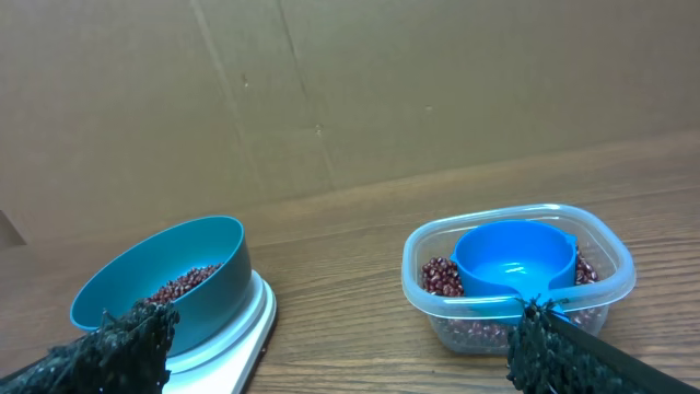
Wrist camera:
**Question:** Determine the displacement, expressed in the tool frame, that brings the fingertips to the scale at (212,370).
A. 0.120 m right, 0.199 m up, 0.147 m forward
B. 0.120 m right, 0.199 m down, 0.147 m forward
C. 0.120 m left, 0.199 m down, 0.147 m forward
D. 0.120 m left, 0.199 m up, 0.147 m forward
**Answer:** C

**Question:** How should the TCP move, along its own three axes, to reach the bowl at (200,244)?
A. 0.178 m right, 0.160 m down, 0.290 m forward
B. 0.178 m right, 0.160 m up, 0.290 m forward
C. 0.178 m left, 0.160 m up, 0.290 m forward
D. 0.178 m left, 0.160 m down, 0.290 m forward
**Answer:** D

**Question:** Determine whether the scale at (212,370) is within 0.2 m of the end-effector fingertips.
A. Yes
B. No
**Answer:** B

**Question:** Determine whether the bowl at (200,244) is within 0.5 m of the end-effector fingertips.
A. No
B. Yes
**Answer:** B

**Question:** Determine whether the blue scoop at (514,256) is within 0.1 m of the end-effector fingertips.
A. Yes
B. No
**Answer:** B

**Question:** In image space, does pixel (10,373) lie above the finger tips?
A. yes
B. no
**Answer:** B

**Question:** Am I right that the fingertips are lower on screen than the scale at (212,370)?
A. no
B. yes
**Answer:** A

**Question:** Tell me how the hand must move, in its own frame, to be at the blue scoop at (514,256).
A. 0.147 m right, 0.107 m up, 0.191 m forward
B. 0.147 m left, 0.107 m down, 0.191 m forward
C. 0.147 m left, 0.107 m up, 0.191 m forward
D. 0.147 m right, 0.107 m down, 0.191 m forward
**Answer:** D

